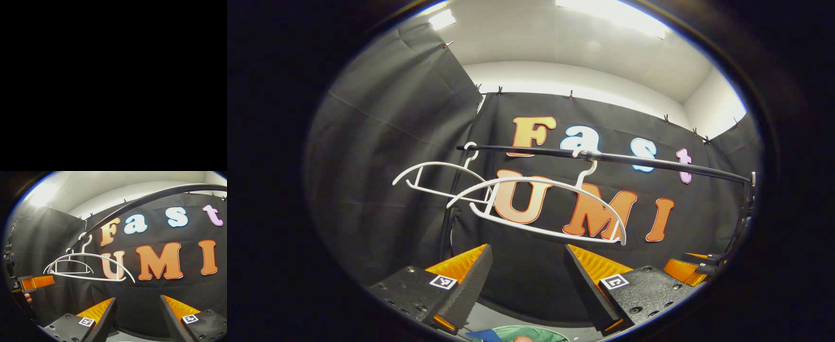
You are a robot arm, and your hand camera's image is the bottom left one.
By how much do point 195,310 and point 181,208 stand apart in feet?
3.34

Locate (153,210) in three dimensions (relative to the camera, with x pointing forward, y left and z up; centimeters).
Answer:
(78.6, -40.0, 58.0)

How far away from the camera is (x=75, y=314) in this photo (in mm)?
809

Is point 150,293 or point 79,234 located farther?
point 79,234

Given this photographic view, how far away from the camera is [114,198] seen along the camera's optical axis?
1937mm

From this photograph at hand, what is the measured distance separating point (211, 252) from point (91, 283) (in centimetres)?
133.6

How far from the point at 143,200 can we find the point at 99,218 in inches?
50.14

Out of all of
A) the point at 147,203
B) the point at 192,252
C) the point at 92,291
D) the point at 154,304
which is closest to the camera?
the point at 192,252

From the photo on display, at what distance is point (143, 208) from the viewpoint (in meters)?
0.86

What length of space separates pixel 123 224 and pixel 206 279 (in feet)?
3.30

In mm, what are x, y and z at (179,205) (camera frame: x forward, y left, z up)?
(621, -643, 644)

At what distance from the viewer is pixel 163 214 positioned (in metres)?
0.71

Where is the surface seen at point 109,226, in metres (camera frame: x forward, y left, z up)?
(1.088, 0.070, 0.426)

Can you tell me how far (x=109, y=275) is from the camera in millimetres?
963

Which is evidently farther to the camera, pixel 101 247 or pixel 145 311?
pixel 101 247

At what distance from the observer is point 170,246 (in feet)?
1.99

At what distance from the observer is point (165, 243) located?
2.104 feet

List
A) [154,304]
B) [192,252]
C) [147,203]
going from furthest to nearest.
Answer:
[147,203] → [154,304] → [192,252]

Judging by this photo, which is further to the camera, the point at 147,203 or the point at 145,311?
the point at 147,203

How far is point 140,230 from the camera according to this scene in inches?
32.14

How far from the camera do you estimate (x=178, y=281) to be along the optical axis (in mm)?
527

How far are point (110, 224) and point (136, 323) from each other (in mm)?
1333

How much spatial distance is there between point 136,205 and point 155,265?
61.5 centimetres
